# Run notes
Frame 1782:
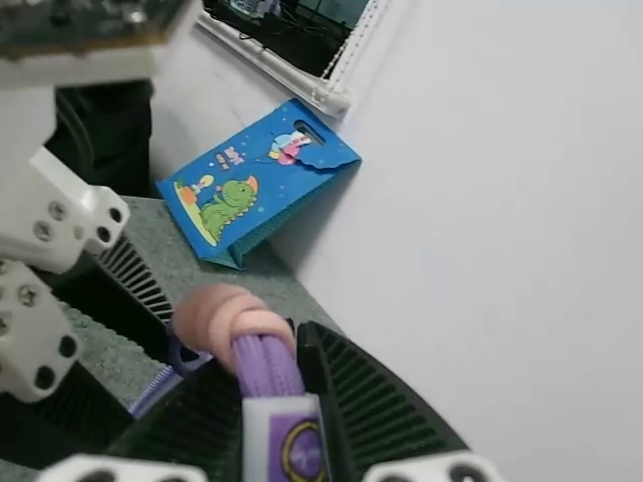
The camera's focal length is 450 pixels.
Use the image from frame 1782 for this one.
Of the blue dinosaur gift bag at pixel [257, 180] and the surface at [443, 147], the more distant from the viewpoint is the blue dinosaur gift bag at pixel [257, 180].
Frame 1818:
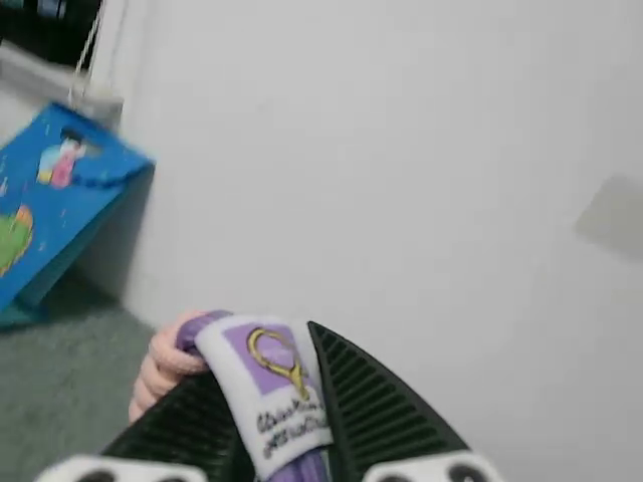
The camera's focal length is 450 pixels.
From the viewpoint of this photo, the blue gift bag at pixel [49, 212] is 0.556 metres away.
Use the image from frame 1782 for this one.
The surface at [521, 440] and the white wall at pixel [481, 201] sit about 0.268 metres from each other.
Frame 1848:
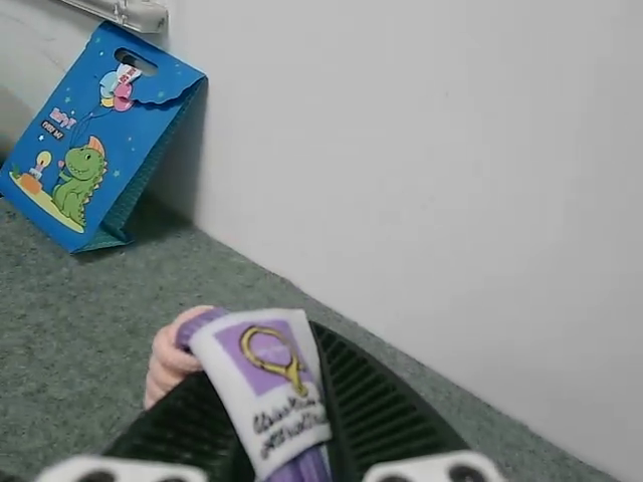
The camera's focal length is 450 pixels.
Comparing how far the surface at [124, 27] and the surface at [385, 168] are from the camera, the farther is the surface at [124, 27].
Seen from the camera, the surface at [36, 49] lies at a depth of 0.742 metres.
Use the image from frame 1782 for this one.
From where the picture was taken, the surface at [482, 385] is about 0.523 metres away.
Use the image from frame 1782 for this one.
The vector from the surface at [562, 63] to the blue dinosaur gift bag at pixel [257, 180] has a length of 0.422 metres.
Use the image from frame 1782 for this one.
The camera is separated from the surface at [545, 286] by 0.484 metres.
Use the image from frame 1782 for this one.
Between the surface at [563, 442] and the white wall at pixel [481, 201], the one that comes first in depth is the surface at [563, 442].
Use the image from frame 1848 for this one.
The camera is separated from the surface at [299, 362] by 0.103 metres.
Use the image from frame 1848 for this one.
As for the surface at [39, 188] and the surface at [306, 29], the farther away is the surface at [39, 188].
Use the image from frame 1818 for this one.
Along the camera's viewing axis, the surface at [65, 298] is 0.598 metres out.
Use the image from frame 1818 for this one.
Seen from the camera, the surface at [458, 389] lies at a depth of 0.441 metres.
